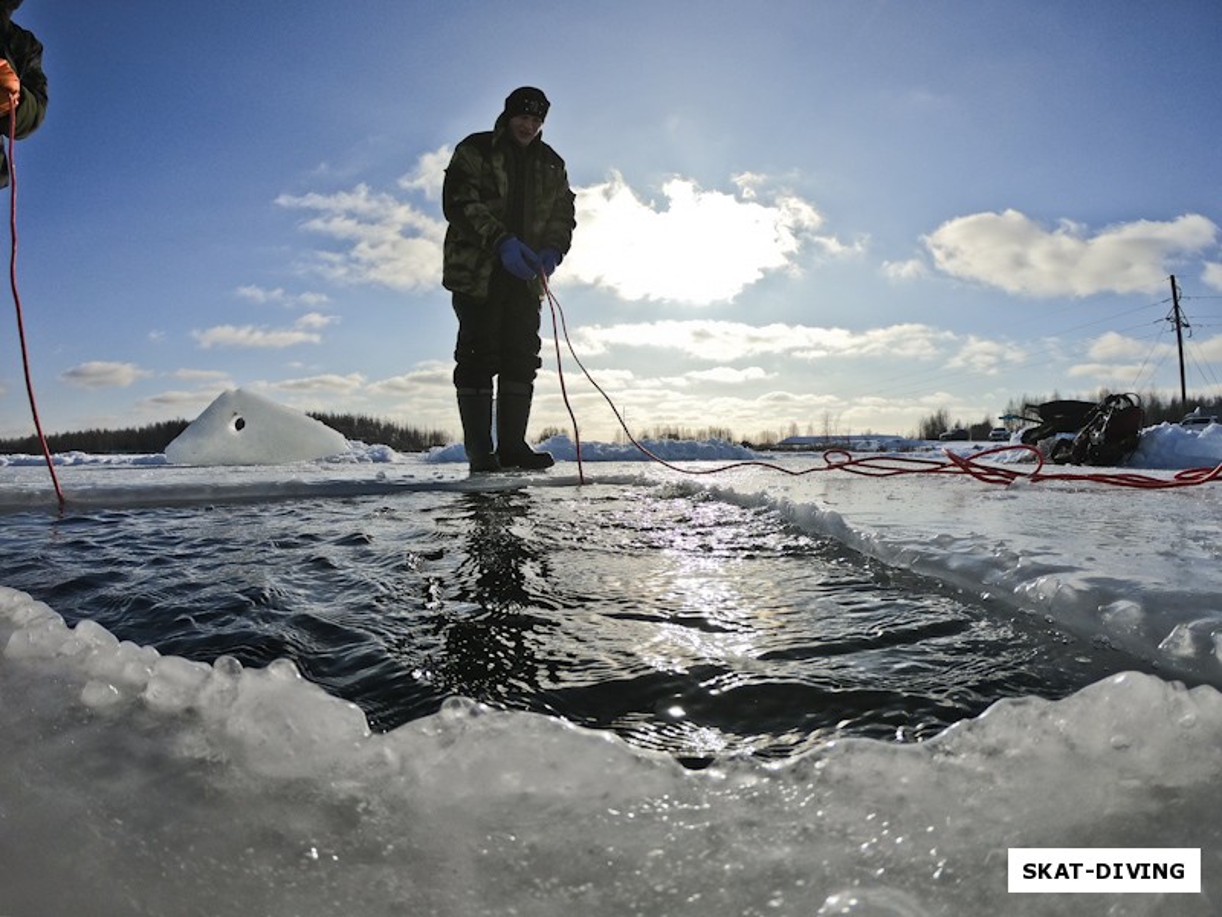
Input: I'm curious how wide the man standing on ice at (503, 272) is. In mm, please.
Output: around 485 mm
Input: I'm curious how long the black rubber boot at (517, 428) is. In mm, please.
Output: around 418 mm
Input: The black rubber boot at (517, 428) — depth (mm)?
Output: around 3897 mm
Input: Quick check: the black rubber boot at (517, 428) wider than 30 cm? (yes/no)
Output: no
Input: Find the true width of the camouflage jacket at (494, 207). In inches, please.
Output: around 25.7 in
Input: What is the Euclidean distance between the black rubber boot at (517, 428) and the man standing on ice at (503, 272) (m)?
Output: around 0.735 m
